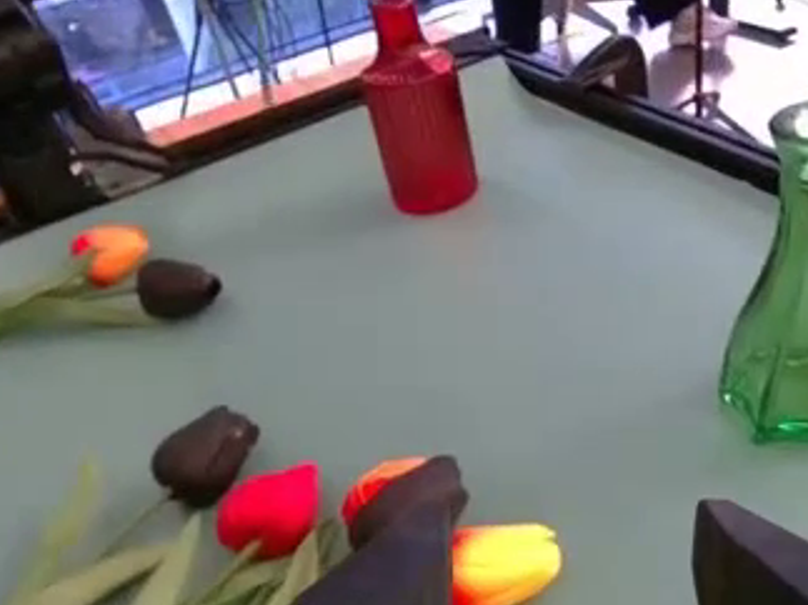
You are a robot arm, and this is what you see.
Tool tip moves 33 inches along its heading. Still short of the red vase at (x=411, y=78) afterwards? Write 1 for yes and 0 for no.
0
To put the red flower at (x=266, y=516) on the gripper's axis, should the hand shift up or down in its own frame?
In the gripper frame, the vertical direction toward the red flower at (x=266, y=516) is down.
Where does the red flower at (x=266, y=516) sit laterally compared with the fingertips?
Just about 4.2 inches left.
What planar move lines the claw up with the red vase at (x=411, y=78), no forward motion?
Approximately 2.8 inches left and 2.5 inches up.
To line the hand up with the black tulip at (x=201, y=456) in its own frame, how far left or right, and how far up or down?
Move the gripper 5.7 inches left and 3.5 inches down.
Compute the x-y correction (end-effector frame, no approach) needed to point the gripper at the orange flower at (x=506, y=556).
It needs 0.5 inches left and 3.8 inches down.
